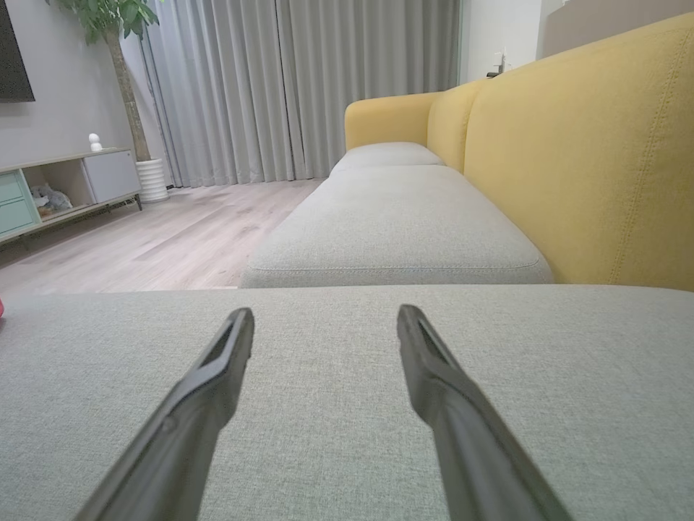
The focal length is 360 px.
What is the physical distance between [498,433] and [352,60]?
3775 millimetres

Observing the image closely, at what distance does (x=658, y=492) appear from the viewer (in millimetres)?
184

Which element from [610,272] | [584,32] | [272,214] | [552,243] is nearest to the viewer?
[610,272]

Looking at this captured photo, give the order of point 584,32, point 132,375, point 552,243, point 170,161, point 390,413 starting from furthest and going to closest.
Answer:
point 170,161 > point 584,32 > point 552,243 > point 132,375 > point 390,413

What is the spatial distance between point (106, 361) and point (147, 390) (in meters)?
0.076

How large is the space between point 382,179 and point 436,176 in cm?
18.4

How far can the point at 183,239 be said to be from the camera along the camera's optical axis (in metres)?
2.039

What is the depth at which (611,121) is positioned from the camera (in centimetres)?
54.7

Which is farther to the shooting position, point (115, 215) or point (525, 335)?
point (115, 215)

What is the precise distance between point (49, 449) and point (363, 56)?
3.710 meters

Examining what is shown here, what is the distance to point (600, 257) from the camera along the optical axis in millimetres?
572

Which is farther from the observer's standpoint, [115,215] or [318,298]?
[115,215]

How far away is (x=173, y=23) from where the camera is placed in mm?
3353

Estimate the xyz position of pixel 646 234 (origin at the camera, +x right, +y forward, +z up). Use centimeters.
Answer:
(41.8, 52.1, 3.5)

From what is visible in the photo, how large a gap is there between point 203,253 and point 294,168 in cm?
216.9

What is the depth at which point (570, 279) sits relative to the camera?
632 mm

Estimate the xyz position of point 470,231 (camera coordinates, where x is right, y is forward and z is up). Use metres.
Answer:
(0.231, 0.691, 0.052)

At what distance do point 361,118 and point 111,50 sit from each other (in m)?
2.095

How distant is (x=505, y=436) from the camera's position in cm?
6.5

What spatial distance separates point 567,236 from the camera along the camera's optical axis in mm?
645

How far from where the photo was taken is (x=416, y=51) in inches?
130.15

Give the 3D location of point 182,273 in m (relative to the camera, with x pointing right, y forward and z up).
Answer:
(-0.733, 1.536, -0.059)
